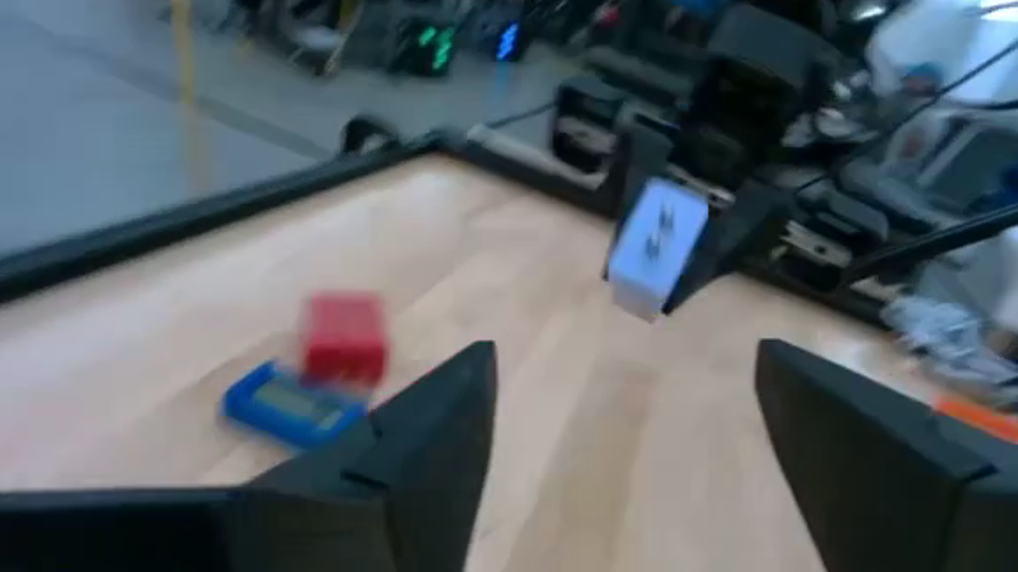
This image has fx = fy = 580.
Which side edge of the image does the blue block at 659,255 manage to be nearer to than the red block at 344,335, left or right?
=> right
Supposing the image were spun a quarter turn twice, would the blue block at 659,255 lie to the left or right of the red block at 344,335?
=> left
